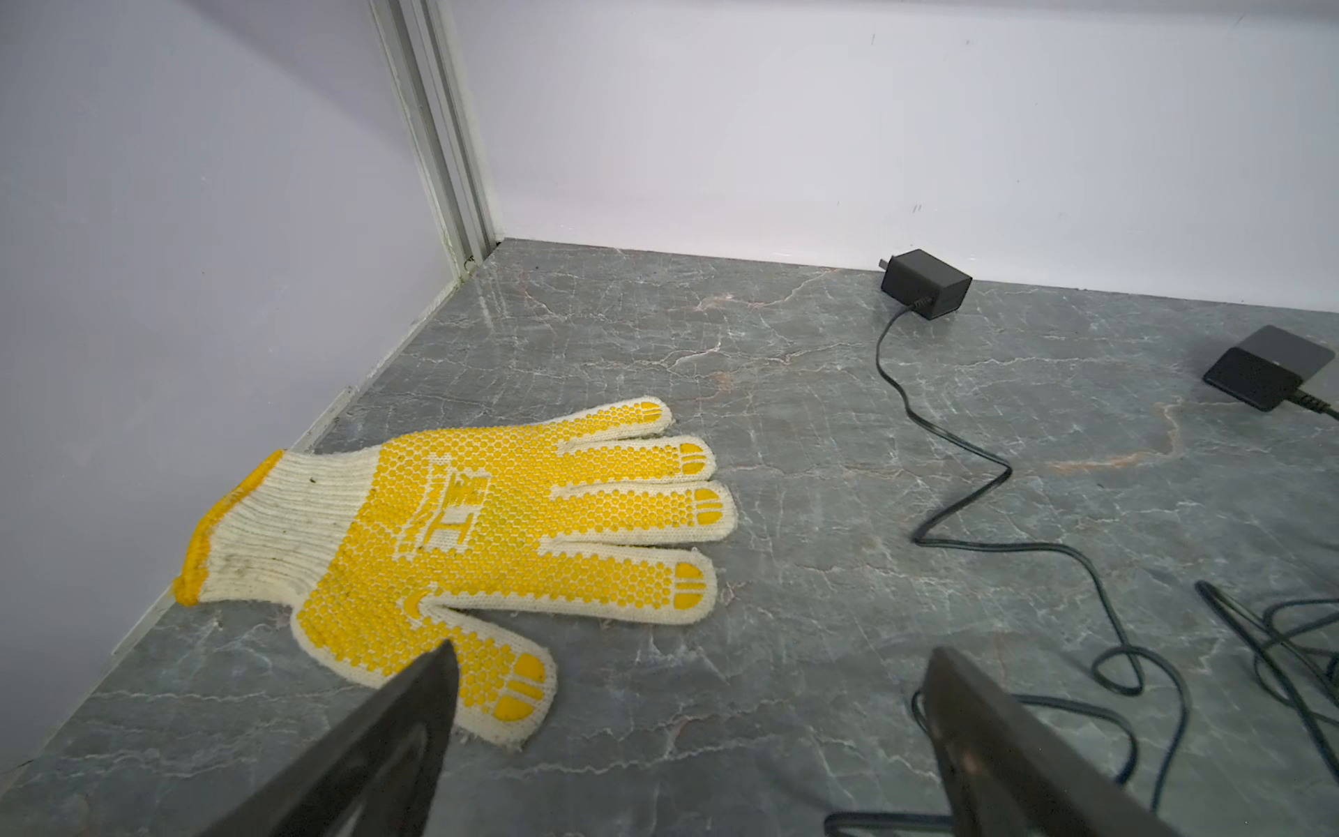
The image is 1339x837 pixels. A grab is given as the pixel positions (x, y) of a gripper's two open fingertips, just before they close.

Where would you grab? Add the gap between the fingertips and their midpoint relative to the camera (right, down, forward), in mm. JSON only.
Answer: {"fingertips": [[873, 267], [976, 307]], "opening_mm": 79, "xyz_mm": [186, -89, 358]}

